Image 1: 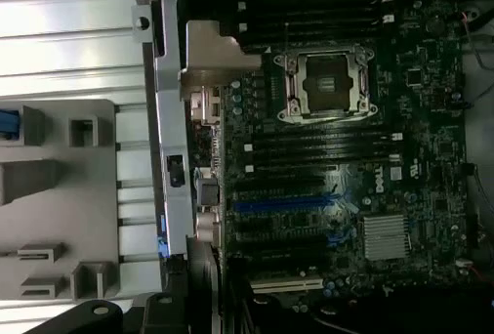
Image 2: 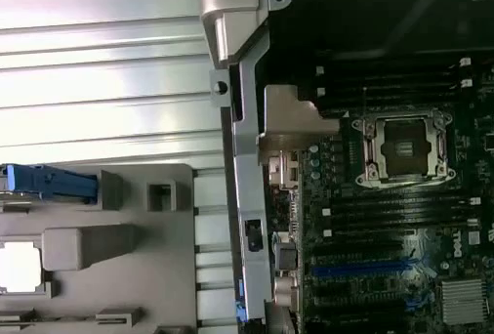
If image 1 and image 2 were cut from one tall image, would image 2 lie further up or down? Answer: up
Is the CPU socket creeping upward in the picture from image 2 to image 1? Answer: yes
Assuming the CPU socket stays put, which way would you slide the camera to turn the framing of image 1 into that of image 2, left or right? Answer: left
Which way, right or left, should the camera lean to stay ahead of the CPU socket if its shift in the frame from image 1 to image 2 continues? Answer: right
